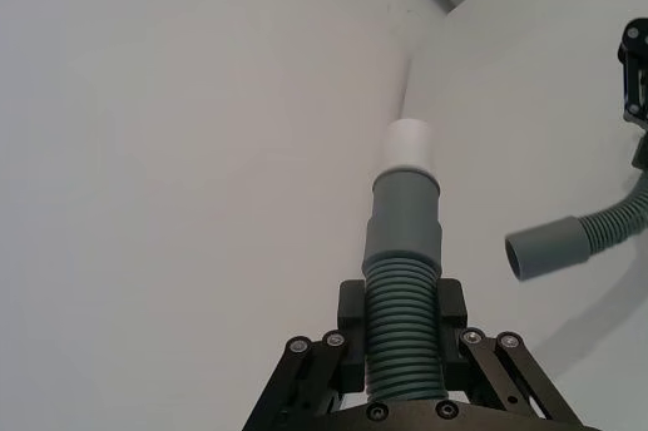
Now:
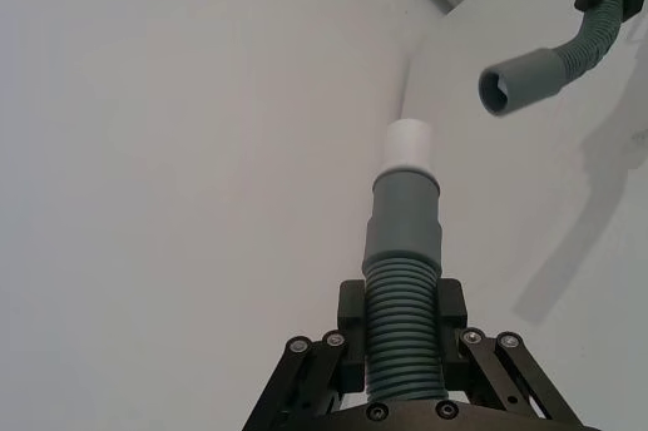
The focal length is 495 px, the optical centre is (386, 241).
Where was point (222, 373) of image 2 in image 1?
[221, 374]
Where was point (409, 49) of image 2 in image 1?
[410, 48]
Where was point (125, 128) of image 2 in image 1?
[125, 127]
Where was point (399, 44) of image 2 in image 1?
[400, 43]
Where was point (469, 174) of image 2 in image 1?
[470, 175]
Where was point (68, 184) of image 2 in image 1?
[67, 183]
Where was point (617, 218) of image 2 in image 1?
hidden
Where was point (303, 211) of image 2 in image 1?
[304, 210]
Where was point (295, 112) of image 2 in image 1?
[295, 111]
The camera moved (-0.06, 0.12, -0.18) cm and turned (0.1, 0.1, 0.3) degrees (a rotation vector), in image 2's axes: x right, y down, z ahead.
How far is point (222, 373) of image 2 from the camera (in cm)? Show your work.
In image 1: (221, 374)
Lens distortion: small
Without the rotation = (221, 374) rotated by (-0.1, -0.1, -0.3) degrees = (221, 376)
Shift in y = 376 − 373 = 3 px, too small to triangulate
Estimated depth ≈ 40.3 cm
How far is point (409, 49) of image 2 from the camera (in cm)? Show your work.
In image 1: (410, 48)
Lens distortion: small
Without the rotation = (410, 48) rotated by (-0.1, -0.1, -0.3) degrees = (408, 49)
Shift in x = 408 − 409 = -1 px, too small to triangulate
Estimated depth ≈ 80.9 cm
